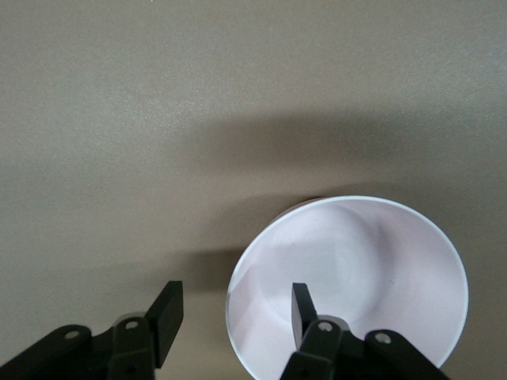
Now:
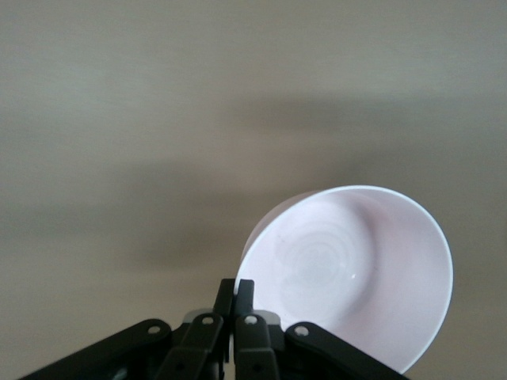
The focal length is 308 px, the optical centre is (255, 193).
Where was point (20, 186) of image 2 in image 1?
[204, 151]
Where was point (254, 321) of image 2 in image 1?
on the gripper
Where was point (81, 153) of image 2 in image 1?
[311, 83]
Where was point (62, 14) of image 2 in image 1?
out of view
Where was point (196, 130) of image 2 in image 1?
out of view
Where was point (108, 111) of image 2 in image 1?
[365, 0]
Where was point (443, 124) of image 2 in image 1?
out of view
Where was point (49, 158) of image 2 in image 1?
[256, 97]
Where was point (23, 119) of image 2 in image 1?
[219, 27]
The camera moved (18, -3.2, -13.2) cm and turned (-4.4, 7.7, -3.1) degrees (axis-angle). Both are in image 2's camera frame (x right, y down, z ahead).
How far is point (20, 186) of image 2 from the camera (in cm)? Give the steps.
Same point in image 1: (204, 151)
Lens distortion: small
Without the rotation = (204, 151) rotated by (4.4, -7.7, 3.1) degrees = (162, 121)
Parallax in x = 162 − 20 = 142 px
Pixels from centre = 162 − 255 = -93 px
Depth = (focal length × move right − pixels from centre × move ahead) / parallax = (308 × 18 − (-93) × (-13.2)) / 142 = (5544 − 1227.6) / 142 = 4316.4 / 142 = 30.4 cm
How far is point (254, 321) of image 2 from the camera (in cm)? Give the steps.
Same point in image 1: it moves with the camera, so can't triangulate
Estimated depth ≈ 11.8 cm
